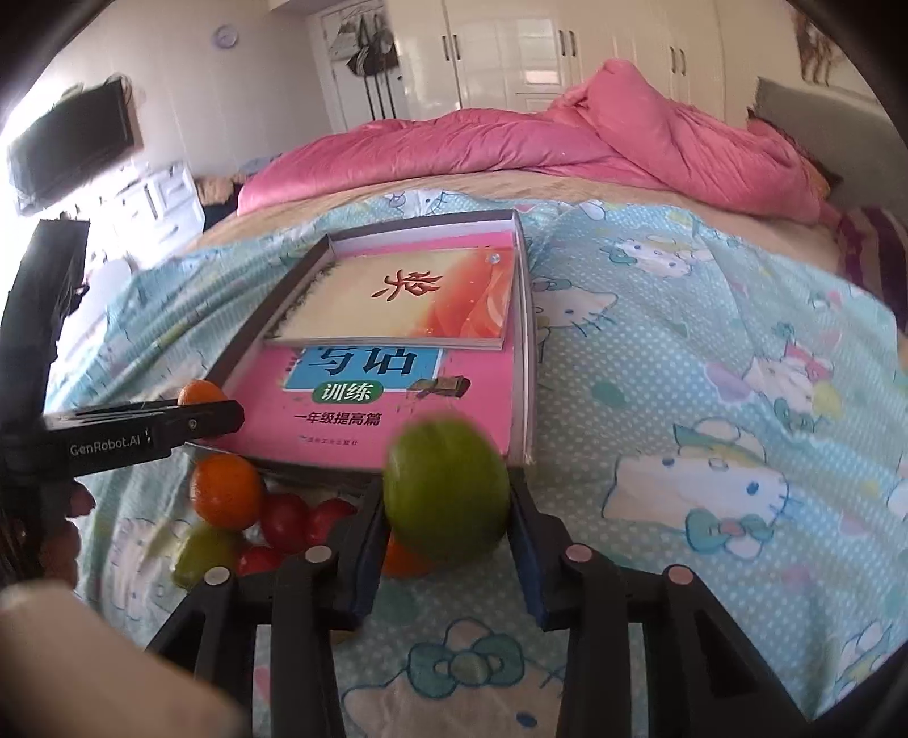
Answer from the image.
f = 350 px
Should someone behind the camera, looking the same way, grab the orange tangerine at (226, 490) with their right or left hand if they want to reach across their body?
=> right
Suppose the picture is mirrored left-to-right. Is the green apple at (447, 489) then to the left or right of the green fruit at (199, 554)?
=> left
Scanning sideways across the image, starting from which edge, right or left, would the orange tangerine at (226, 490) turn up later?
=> right
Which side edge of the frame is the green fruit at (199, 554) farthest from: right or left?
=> right
